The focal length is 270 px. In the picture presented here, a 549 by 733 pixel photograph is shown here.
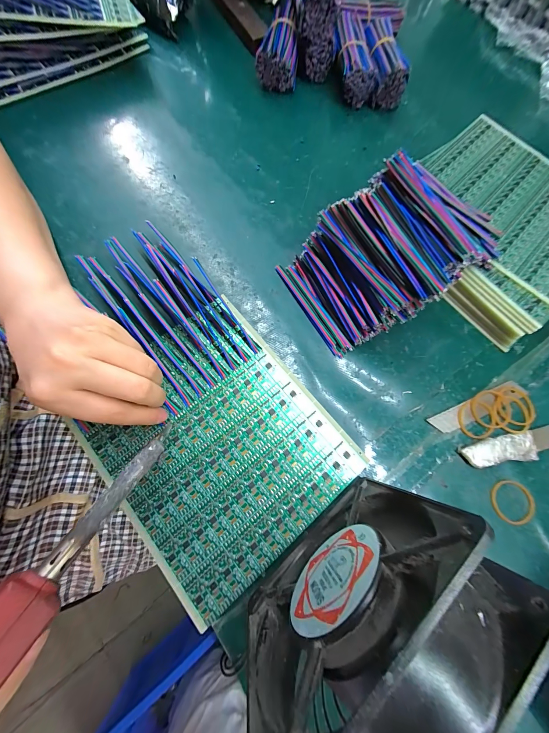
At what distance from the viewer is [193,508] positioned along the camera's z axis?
0.200 meters

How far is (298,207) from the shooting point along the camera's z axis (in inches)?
11.36

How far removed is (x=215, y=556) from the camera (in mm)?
191

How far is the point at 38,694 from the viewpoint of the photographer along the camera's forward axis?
0.709 m

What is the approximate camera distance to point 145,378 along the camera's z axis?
0.177m

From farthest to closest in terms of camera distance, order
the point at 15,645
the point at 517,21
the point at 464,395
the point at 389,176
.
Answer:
the point at 517,21, the point at 464,395, the point at 389,176, the point at 15,645

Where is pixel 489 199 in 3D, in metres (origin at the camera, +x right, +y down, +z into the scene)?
(0.216, -0.167, 0.268)

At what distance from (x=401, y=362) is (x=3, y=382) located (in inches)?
13.09

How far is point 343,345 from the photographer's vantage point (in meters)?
0.241

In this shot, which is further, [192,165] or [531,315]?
[192,165]

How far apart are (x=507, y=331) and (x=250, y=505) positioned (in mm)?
271

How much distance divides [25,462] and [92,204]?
0.841 ft

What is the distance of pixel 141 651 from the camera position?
2.429 feet

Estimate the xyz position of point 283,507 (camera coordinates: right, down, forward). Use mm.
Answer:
(7, 106, 202)

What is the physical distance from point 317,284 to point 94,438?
230 millimetres

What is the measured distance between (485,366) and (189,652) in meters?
0.786

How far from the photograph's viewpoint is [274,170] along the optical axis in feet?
0.986

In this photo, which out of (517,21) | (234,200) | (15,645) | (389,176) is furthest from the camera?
(517,21)

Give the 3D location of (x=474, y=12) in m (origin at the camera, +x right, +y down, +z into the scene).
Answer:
(0.315, -0.558, 0.421)

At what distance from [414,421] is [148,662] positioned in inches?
38.45

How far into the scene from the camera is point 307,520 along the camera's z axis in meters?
0.200

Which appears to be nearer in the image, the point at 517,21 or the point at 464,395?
the point at 464,395
